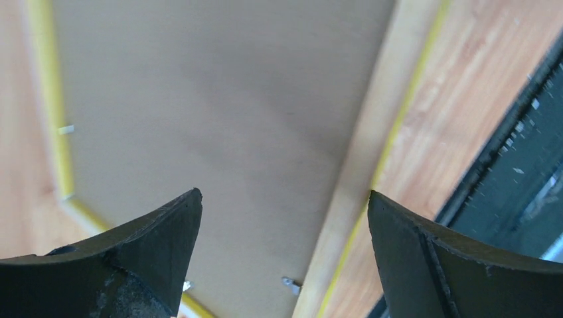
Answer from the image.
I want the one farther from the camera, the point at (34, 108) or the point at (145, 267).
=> The point at (34, 108)
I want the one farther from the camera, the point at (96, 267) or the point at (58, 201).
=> The point at (58, 201)
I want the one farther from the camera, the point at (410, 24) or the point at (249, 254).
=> The point at (249, 254)
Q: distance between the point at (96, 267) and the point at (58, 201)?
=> ~402 millimeters
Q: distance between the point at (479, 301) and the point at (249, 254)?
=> ~346 millimeters
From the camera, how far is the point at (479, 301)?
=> ~64 millimeters
